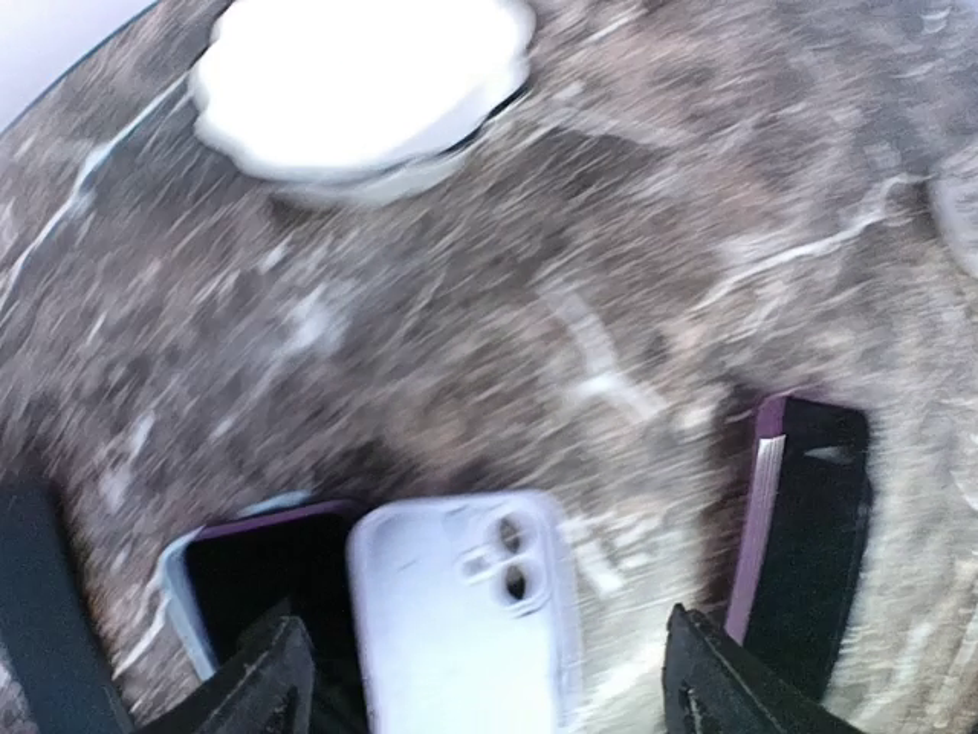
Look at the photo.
Operator: How far in front of the end effector tip, along its axis, is the phone near (460, 580)? No need to be exact.
Robot: Roughly 7 centimetres.
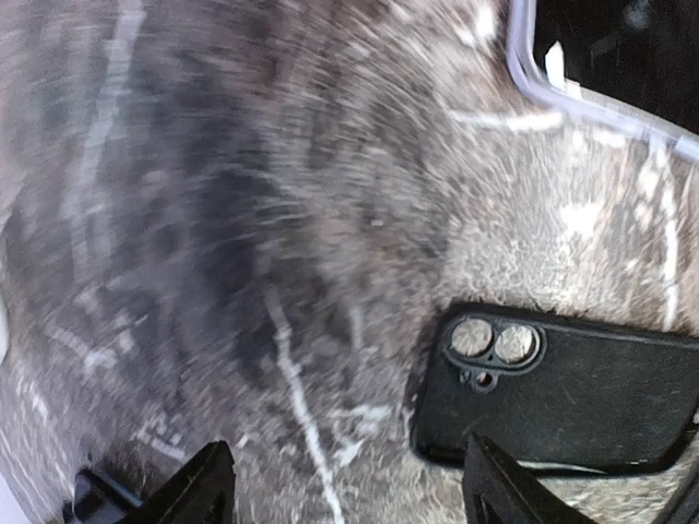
Operator: How far in front of the end effector tip, along its axis, is the phone case near (597, 397)? No need to be exact.
Robot: Roughly 3 centimetres.
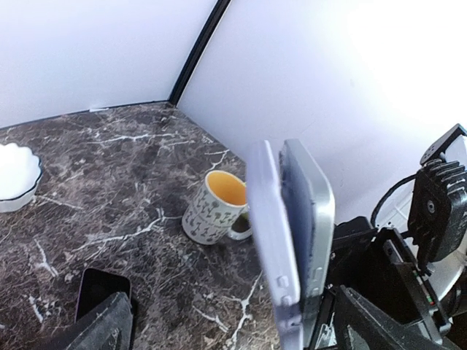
Operator: How far in front of the end effector tip, along its axis, is the mug? No need to be exact.
Robot: Roughly 28 centimetres.
